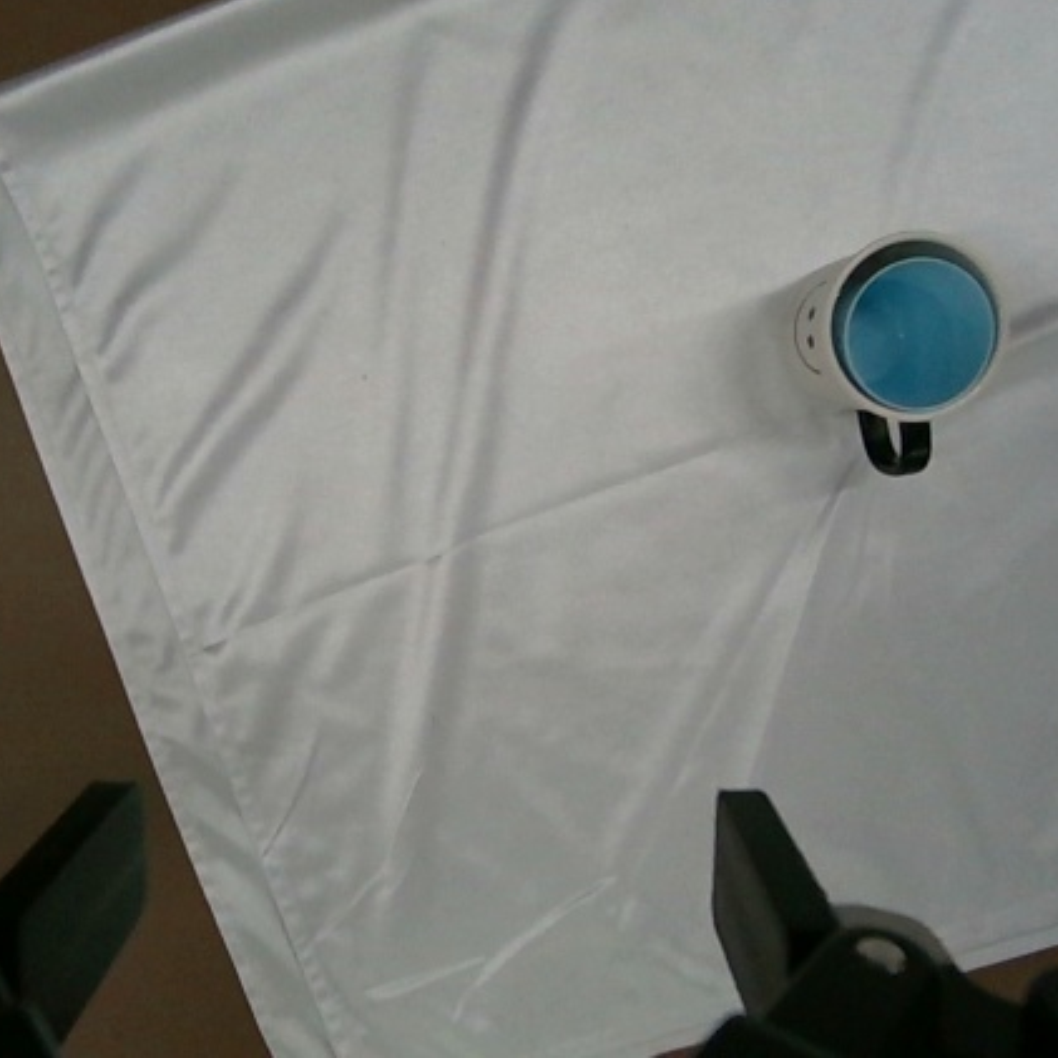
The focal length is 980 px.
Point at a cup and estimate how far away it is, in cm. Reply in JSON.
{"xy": [895, 322], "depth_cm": 50.1}
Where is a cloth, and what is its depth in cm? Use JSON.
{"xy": [380, 267], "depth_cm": 57.2}
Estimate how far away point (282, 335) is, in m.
0.577
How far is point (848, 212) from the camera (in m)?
0.566
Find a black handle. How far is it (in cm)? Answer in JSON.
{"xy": [895, 461], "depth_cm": 54.0}
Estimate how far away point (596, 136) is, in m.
0.563
